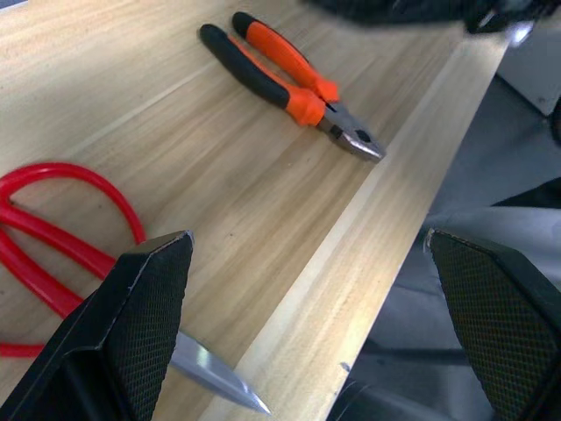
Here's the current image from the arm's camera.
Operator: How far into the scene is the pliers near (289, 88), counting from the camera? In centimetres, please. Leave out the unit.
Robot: 24.2
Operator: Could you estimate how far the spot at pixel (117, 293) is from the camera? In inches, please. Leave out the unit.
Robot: 2.6
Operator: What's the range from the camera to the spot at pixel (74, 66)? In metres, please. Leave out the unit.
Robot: 0.213
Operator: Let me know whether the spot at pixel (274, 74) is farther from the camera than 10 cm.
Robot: Yep.
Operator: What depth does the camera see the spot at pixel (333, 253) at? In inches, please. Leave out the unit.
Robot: 8.9
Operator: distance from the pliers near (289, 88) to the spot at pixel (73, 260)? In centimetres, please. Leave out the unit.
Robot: 17.2
